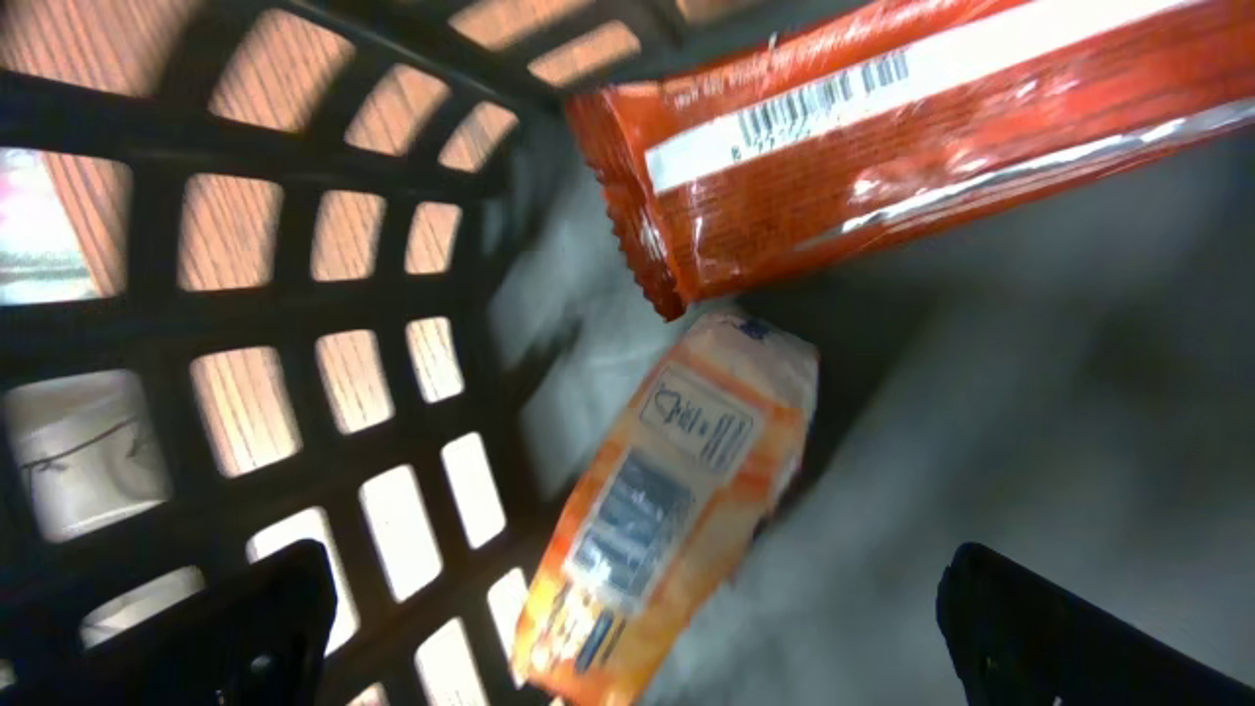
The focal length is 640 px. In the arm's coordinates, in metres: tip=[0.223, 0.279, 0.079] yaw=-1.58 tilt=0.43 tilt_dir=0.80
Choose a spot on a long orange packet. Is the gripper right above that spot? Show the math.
Long orange packet: pixel (903, 108)
Going straight down, the gripper lands at: (650, 542)
Error right in the picture: about 0.037 m
Error up in the picture: about 0.074 m
Picture right, in the arm's axes = (cos(yaw), sin(yaw)) = (cos(-1.58), sin(-1.58)) = (-0.009, -1.000)
Picture up, in the arm's axes = (-sin(yaw), cos(yaw)) = (1.000, -0.009)
Move = error right * picture right + error up * picture up = 0.037 * (-0.009, -1.000) + 0.074 * (1.000, -0.009) = (0.074, -0.038) m
Goal = tip + move = (0.223, 0.279) + (0.074, -0.038) = (0.297, 0.241) m
Length of the move = sqrt(0.074^2 + (-0.038)^2) = 0.083 m
Lined up (within 0.02 m)? 0.083 >= 0.02, so no
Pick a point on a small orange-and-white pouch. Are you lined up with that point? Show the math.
Small orange-and-white pouch: pixel (675, 489)
Going straight down, the gripper lands at: (650, 542)
Error right in the picture: about 0.004 m
Error up in the picture: about 0.009 m
Picture right, in the arm's axes = (cos(yaw), sin(yaw)) = (cos(-1.58), sin(-1.58)) = (-0.009, -1.000)
Picture up, in the arm's axes = (-sin(yaw), cos(yaw)) = (1.000, -0.009)
Move = error right * picture right + error up * picture up = 0.004 * (-0.009, -1.000) + 0.009 * (1.000, -0.009) = (0.009, -0.004) m
Goal = tip + move = (0.223, 0.279) + (0.009, -0.004) = (0.232, 0.275) m
Length of the move = sqrt(0.009^2 + (-0.004)^2) = 0.010 m
Lined up (within 0.02 m)? 0.010 < 0.02, so yes
